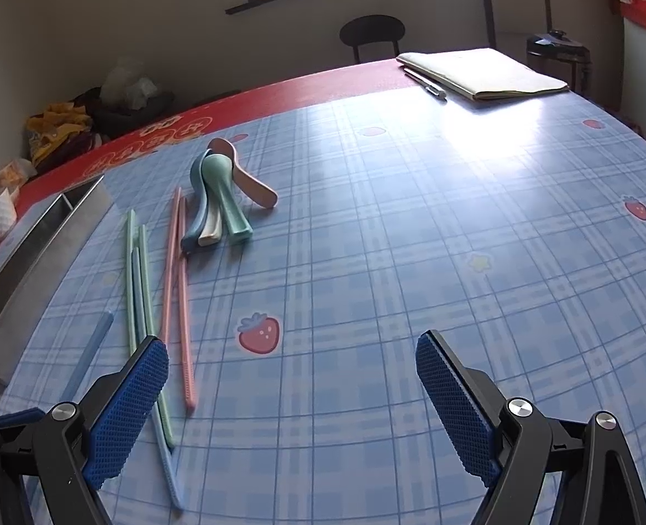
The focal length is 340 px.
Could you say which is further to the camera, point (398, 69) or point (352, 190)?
point (398, 69)

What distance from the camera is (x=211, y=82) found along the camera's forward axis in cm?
119.4

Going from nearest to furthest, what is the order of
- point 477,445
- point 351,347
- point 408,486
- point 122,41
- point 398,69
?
point 477,445 → point 408,486 → point 351,347 → point 398,69 → point 122,41

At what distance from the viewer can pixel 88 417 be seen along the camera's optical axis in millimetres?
63

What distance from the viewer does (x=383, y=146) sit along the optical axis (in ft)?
1.023

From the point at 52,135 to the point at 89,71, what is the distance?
0.535 metres

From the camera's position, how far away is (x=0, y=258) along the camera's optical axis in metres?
0.374

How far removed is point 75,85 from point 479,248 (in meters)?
1.684

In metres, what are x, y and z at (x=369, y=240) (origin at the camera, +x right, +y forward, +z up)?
(0.031, 0.224, 0.014)

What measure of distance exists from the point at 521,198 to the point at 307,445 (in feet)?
0.707

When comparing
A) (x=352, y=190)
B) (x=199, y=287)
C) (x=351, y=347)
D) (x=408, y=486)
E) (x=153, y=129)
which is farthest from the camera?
(x=153, y=129)

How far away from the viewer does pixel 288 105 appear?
473 millimetres

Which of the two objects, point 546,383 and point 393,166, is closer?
point 546,383

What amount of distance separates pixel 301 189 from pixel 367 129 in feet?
0.399

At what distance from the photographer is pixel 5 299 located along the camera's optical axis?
0.256 m

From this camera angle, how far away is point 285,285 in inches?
8.32

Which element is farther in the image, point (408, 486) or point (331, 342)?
point (331, 342)

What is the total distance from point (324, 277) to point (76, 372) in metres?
0.190

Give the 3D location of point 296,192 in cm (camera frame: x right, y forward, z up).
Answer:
(-2.2, 28.6, 5.9)

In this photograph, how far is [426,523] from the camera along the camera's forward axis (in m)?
0.101

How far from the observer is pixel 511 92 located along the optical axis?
343mm

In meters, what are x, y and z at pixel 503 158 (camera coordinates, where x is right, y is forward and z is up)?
(0.160, 0.260, 0.089)

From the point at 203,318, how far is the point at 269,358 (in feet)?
0.189
